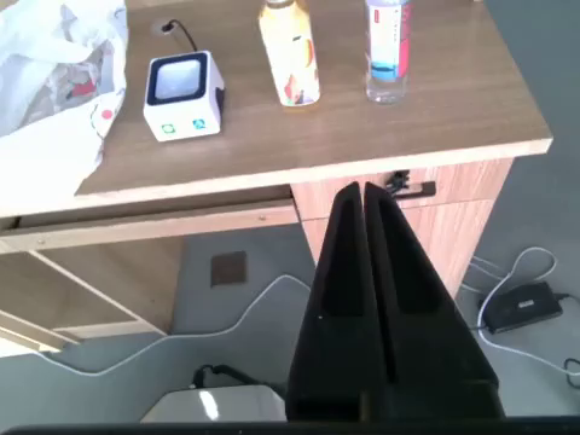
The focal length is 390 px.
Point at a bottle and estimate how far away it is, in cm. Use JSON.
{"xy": [284, 17], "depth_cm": 45.2}
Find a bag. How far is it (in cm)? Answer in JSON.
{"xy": [34, 92], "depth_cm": 61.3}
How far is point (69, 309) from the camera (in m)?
1.10
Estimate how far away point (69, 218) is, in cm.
64.3
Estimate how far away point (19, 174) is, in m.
0.48
